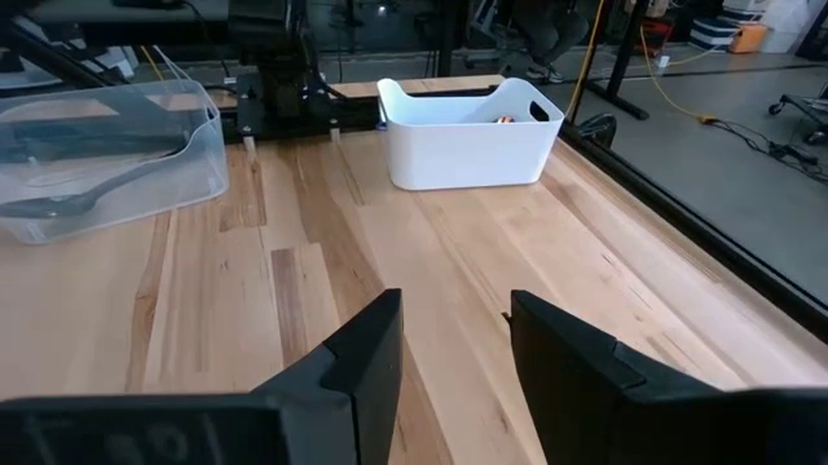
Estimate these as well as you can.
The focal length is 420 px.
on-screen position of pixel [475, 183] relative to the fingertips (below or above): above
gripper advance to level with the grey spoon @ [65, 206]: 24.9 centimeters
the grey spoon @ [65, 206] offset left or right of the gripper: 32.2 centimeters left
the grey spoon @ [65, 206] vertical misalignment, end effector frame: 5.0 centimeters down
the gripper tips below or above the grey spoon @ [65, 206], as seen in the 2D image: below
